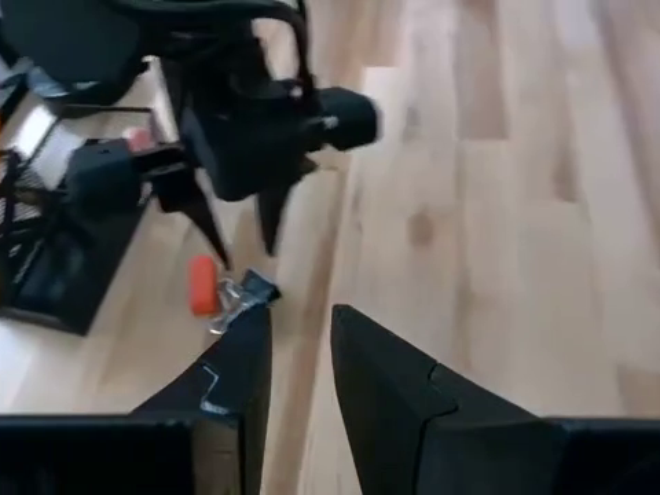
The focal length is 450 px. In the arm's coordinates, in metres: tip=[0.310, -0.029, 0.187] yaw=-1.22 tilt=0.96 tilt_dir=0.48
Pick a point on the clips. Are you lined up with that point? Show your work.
Clips: pixel (244, 292)
Going straight down, the gripper lands at: (344, 460)
Error right in the picture ~ -0.063 m
Error up in the picture ~ 0.117 m
Picture right, in the arm's axes = (cos(yaw), sin(yaw)) = (cos(-1.22), sin(-1.22)) = (0.344, -0.939)
Picture up, in the arm's axes = (-sin(yaw), cos(yaw)) = (0.939, 0.344)
Move = error right * picture right + error up * picture up = -0.063 * (0.344, -0.939) + 0.117 * (0.939, 0.344) = (0.088, 0.099) m
Goal = tip + move = (0.310, -0.029) + (0.088, 0.099) = (0.398, 0.070) m
Distance to move = sqrt(0.088**2 + 0.099**2) = 0.132 m
Lined up (within 0.02 m)? 0.132 >= 0.02, so no
